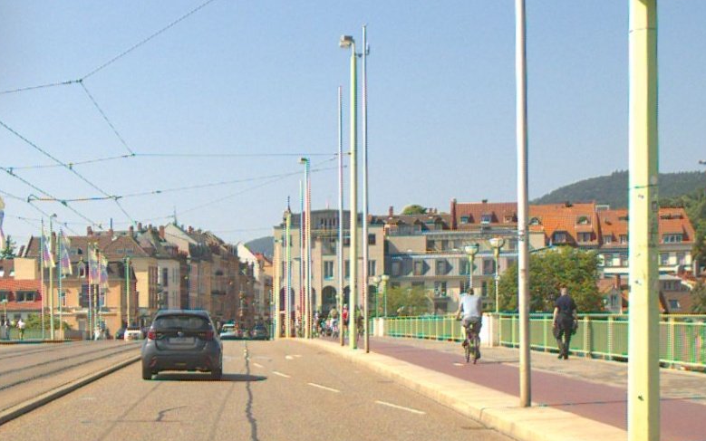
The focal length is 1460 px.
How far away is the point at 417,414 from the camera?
2151cm

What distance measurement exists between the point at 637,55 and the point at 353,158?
38.5m

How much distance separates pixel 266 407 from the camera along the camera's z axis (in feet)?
74.9

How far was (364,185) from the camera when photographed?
47.0 m

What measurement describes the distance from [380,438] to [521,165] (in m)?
4.81

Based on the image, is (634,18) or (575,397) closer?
(634,18)

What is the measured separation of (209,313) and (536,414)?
14945mm

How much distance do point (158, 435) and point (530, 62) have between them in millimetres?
7443

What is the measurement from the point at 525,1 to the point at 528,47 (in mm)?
616

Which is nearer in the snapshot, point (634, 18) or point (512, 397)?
point (634, 18)

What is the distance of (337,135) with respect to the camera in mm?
59078

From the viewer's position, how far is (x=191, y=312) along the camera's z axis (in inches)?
1231

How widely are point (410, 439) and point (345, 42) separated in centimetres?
3662

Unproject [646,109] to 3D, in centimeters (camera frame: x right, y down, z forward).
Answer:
(283, -103, 1471)

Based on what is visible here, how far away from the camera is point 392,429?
19.0 m

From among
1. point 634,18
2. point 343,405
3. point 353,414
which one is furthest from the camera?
point 343,405

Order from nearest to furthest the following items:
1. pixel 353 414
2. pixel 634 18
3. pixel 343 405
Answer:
pixel 634 18
pixel 353 414
pixel 343 405

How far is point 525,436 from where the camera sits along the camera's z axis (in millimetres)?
17383

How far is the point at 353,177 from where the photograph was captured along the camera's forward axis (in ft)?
174

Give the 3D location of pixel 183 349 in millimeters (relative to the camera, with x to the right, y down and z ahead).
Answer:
(-3573, 2604, 30635)

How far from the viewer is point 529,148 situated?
2078 cm

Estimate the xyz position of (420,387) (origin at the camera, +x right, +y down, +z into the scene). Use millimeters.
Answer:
(1268, 3004, 27772)

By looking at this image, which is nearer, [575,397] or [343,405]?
[575,397]
